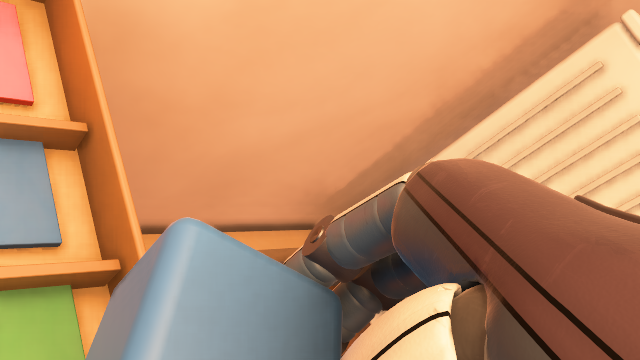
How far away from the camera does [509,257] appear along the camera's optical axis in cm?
7.5

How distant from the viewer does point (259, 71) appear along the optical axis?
2.882ft

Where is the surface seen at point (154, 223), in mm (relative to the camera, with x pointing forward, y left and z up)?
(1203, 348, -92)

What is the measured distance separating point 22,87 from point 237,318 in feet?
0.88

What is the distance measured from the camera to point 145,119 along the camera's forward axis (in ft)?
2.88

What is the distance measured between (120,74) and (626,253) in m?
0.79

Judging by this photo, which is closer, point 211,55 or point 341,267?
point 341,267

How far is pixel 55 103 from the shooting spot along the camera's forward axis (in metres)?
0.34

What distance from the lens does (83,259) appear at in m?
0.30

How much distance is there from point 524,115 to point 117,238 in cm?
94.1

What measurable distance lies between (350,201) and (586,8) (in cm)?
71.6

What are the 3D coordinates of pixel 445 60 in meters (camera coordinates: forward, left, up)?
(1.054, -0.231, 0.220)

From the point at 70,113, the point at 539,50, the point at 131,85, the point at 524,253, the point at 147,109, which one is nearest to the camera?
the point at 524,253

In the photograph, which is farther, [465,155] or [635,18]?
[465,155]

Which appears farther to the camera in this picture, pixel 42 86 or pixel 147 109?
pixel 147 109

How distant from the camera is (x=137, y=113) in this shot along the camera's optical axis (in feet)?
2.82

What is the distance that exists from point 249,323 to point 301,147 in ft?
3.38

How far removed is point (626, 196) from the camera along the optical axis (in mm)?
961

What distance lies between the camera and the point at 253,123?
1.00m

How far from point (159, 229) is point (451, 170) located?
3.923 feet

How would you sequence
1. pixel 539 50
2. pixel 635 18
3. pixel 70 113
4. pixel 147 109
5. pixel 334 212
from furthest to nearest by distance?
pixel 334 212 > pixel 539 50 > pixel 635 18 > pixel 147 109 > pixel 70 113

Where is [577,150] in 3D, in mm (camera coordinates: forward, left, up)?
(1021, -460, 53)

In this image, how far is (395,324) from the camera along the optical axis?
0.260 ft
